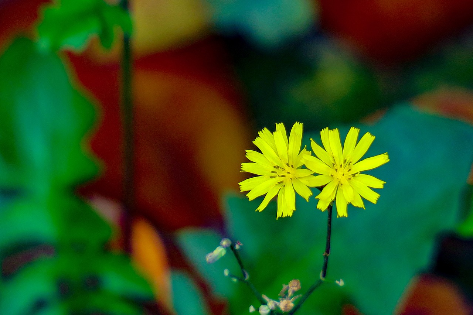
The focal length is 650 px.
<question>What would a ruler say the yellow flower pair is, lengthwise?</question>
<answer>About 1.0 inches.</answer>
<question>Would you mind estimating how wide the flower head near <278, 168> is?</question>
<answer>About 0.5 inches.</answer>
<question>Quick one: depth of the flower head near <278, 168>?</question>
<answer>About 4.3 inches.</answer>
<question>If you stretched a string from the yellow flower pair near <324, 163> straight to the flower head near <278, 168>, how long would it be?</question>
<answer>About 0.3 inches.</answer>
